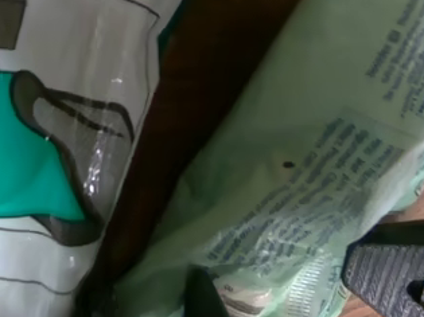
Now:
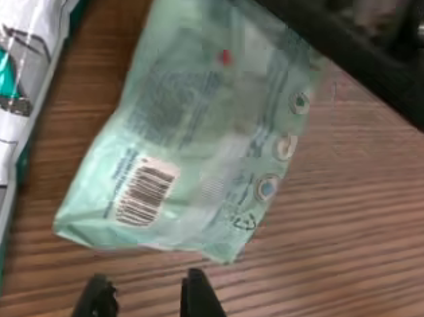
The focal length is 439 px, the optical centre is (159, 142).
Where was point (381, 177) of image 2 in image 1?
out of view
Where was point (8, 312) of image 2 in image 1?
out of view
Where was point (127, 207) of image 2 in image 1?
out of view
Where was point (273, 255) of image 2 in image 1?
out of view
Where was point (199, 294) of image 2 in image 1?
on the gripper
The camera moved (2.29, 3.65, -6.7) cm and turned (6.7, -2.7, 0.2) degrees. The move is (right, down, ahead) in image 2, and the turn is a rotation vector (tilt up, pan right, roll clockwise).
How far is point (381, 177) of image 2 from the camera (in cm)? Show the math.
Same point in image 1: out of view, so can't triangulate
Depth by eye ~ 24.3 cm
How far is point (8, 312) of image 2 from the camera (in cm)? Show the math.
Same point in image 1: out of view, so can't triangulate
Depth by eye ~ 17.1 cm
